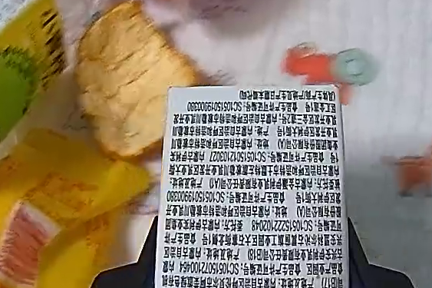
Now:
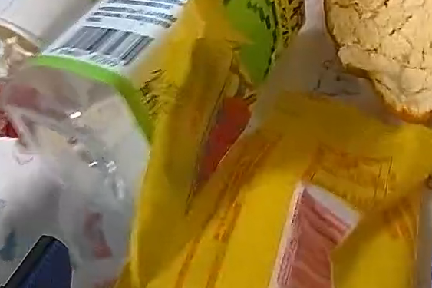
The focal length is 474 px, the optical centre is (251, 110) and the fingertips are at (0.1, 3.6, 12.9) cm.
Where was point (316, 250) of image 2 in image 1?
[26, 248]
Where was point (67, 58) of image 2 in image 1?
out of view
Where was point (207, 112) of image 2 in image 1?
out of view
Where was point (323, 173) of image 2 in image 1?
[41, 195]
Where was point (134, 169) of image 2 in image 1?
out of view
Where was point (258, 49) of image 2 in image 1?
[9, 101]
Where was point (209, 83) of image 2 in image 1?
out of view
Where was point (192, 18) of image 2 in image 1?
out of view
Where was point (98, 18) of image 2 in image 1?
out of view
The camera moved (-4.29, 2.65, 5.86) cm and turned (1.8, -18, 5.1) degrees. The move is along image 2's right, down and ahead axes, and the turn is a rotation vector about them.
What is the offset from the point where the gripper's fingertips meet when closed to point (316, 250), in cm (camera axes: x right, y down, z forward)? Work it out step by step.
In image 1: (26, 248)
Lens distortion: too large to triangulate
Depth ≈ 11.2 cm
Right of the camera = (x − centre x) × depth / focal length = (316 − 251) × 11.2 / 474 = 1.5 cm
Down from the camera = (y − centre y) × depth / focal length = (250 − 110) × 11.2 / 474 = 3.3 cm
From the fingertips = (right, down, depth) − fingertips = (1.5, 3.3, 11.2) − (0.1, 3.6, 12.9) = (1.4, -0.3, -1.7) cm
Is that point where the fingertips would close? yes
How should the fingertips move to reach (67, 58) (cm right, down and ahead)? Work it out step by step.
In image 1: out of view, so can't triangulate
Depth ≈ 11.9 cm
Right of the camera ≈ -4.9 cm
Down from the camera ≈ -1.4 cm
From the fingertips = (right, down, depth) − fingertips = (-4.9, -1.4, 11.9) − (0.1, 3.6, 12.9) = (-5.0, -5.0, -1.0) cm
Is that point where the fingertips would close? no
